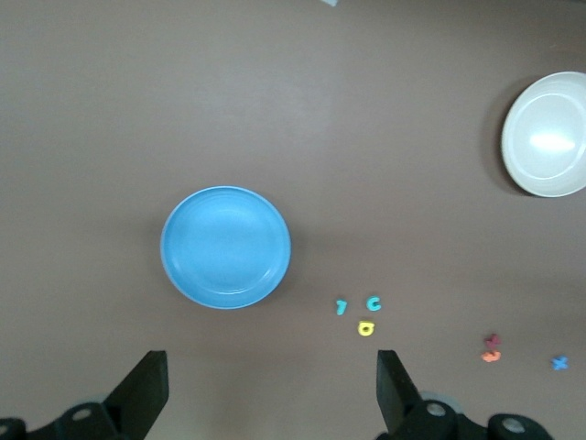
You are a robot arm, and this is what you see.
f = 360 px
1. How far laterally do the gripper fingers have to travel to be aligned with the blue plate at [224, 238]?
left: 104 millimetres
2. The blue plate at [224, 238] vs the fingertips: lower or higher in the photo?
higher
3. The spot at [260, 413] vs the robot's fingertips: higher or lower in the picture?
lower
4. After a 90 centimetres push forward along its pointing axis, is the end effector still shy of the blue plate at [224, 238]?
no
